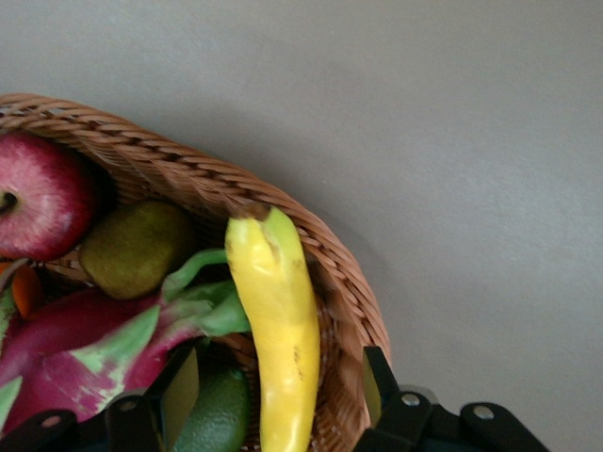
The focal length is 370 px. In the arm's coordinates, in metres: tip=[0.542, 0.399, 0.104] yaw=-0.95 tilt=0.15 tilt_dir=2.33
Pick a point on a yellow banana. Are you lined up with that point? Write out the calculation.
Yellow banana: pixel (278, 321)
Where the gripper would land: (290, 334)
Offset right in the image ≈ -0.006 m
Offset up in the image ≈ 0.009 m
Image right, in the arm's axes = (cos(yaw), sin(yaw)) = (cos(-0.95), sin(-0.95)) = (0.582, -0.813)
Image up, in the arm's axes = (-sin(yaw), cos(yaw)) = (0.813, 0.582)
Move = offset right * image right + offset up * image up = -0.006 * (0.582, -0.813) + 0.009 * (0.813, 0.582) = (0.004, 0.010) m
Target = tip + move = (0.542, 0.399) + (0.004, 0.010) = (0.546, 0.409) m
Distance to move = sqrt(0.004^2 + 0.010^2) = 0.011 m
Lined up (within 0.02 m)? 0.011 < 0.02, so yes
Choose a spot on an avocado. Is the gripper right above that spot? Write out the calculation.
Avocado: pixel (212, 414)
Where the gripper would land: (290, 334)
Offset right in the image ≈ -0.052 m
Offset up in the image ≈ -0.060 m
Image right, in the arm's axes = (cos(yaw), sin(yaw)) = (cos(-0.95), sin(-0.95)) = (0.582, -0.813)
Image up, in the arm's axes = (-sin(yaw), cos(yaw)) = (0.813, 0.582)
Move = offset right * image right + offset up * image up = -0.052 * (0.582, -0.813) + (-0.060) * (0.813, 0.582) = (-0.079, 0.007) m
Target = tip + move = (0.542, 0.399) + (-0.079, 0.007) = (0.463, 0.406) m
Distance to move = sqrt((-0.079)^2 + 0.007^2) = 0.079 m
Lined up (within 0.02 m)? 0.079 >= 0.02, so no
